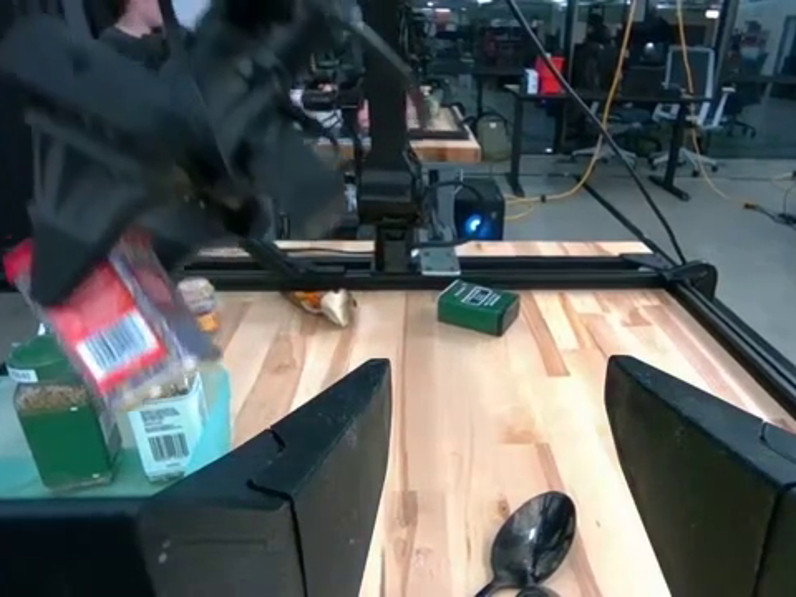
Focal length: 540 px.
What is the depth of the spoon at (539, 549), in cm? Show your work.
True size ≈ 4.6 cm
Edges: (495, 537), (565, 557)
Size in the image = sqrt((565 - 495)^2 + (557 - 537)^2) = 73 px
Distance = focal length * true size / size in the image = 540 * 4.6 / 73 = 34.0 cm
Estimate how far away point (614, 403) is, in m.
0.102
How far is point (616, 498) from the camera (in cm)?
40.3
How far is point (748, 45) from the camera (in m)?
4.410
